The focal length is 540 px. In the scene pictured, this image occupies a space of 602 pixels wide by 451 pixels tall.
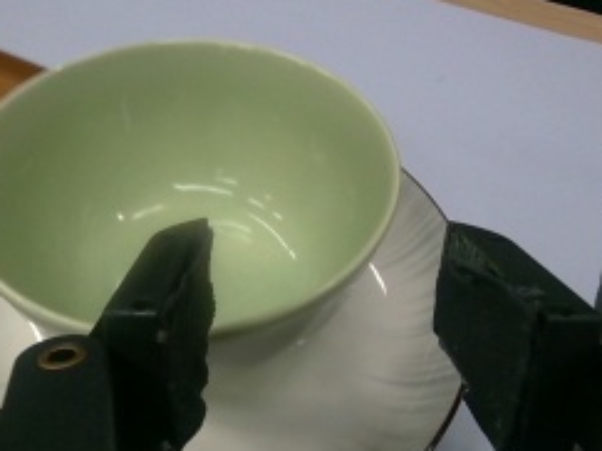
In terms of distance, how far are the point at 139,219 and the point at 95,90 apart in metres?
0.050

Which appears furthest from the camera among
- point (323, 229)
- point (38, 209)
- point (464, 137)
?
point (464, 137)

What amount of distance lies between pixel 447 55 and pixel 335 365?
23.7 centimetres

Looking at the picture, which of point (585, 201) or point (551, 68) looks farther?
point (551, 68)

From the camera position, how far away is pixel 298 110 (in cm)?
19.4

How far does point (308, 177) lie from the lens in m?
0.201

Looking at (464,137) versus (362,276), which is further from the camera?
(464,137)

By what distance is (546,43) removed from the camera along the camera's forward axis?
0.369 meters

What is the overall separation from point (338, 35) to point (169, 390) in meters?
0.319

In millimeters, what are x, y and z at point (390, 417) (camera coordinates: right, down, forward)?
(28, 60, 168)

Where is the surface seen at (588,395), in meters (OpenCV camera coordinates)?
(0.037, 0.022, 0.070)

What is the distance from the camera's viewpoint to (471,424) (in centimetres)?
18.5

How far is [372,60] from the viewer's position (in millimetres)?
337

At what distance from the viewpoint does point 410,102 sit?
12.17 inches

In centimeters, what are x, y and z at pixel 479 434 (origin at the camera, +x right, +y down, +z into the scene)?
(6.0, 7.1, 18.3)

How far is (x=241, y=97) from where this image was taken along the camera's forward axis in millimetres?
199

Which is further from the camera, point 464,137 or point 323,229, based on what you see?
point 464,137

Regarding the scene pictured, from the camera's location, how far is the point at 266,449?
0.166 meters

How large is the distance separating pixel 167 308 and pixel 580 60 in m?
0.366

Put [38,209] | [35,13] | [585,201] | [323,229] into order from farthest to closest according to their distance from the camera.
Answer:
[35,13] → [585,201] → [323,229] → [38,209]

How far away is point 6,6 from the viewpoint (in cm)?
34.6

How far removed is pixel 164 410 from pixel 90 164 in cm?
13.8

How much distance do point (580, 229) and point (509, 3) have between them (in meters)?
0.277
